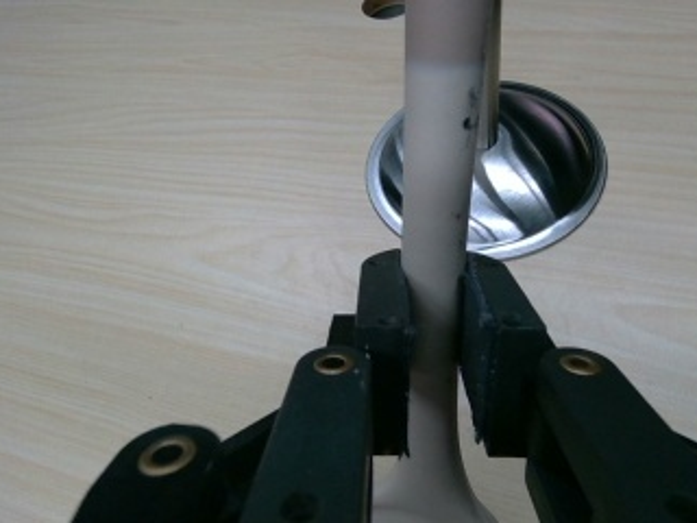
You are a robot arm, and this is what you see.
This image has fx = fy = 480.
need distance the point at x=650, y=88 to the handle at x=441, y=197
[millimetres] 293 mm
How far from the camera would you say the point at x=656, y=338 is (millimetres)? 215 mm
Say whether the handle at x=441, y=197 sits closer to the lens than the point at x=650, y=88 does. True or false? True
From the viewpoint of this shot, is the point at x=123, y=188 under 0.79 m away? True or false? True
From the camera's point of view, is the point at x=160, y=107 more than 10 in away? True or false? True
